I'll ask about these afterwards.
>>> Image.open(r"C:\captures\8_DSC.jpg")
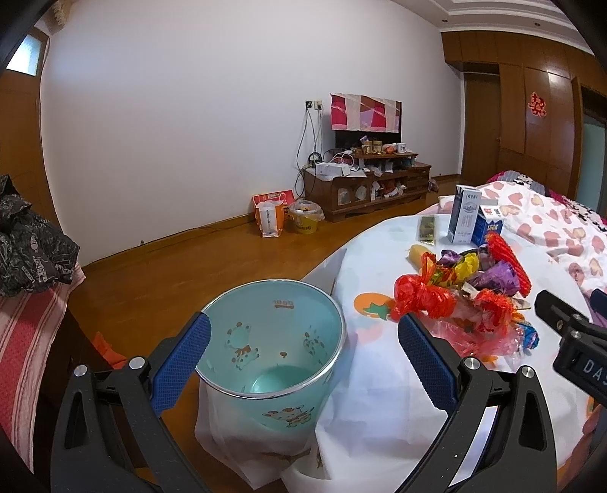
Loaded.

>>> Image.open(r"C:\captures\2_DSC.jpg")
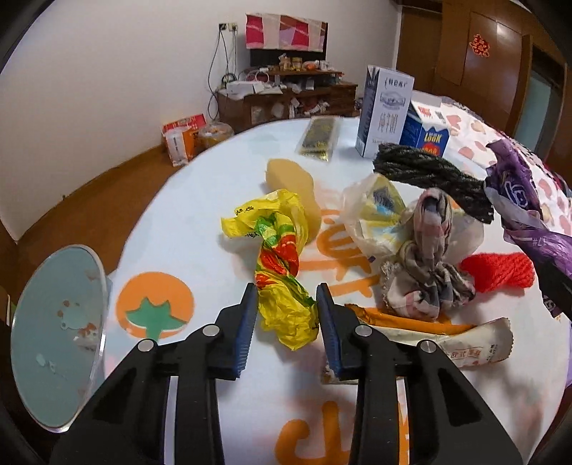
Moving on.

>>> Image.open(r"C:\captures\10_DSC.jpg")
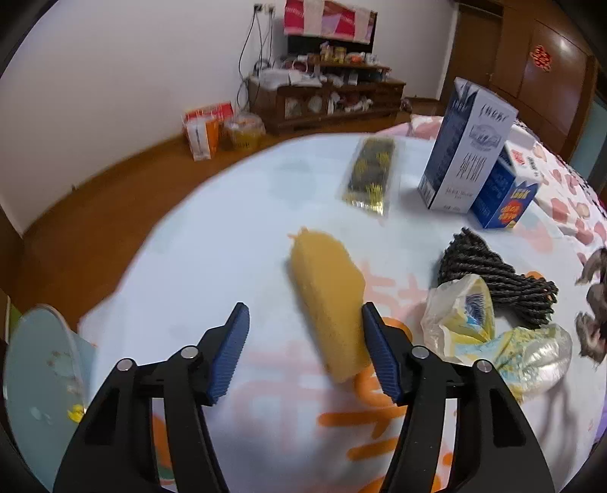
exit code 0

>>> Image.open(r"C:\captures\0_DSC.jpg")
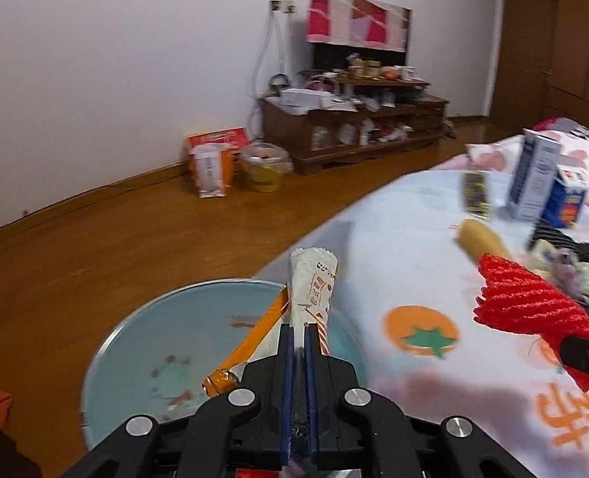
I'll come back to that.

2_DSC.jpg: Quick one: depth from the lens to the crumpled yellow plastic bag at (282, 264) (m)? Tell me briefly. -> 0.13 m, roughly.
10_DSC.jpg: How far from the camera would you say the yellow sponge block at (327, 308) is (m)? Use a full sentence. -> The camera is 0.11 m from the yellow sponge block at (327, 308).
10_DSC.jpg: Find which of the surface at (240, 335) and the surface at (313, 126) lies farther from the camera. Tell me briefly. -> The surface at (313, 126) is farther.
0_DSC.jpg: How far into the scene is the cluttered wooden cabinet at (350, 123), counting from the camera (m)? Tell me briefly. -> Looks like 1.93 m.
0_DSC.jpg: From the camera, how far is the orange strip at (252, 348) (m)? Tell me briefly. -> About 0.12 m.
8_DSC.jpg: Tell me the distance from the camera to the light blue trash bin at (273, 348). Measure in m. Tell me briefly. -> 0.46 m from the camera.
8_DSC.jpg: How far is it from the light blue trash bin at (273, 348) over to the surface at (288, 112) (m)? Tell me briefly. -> Roughly 2.02 m in a straight line.
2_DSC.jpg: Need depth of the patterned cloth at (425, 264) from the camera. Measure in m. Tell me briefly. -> It's about 0.13 m away.
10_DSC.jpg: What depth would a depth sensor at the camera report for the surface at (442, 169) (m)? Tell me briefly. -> I'd estimate 0.18 m.
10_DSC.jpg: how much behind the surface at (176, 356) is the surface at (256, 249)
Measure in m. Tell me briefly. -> 0.09 m more distance.
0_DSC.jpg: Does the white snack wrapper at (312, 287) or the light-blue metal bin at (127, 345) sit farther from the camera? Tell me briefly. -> I think the light-blue metal bin.
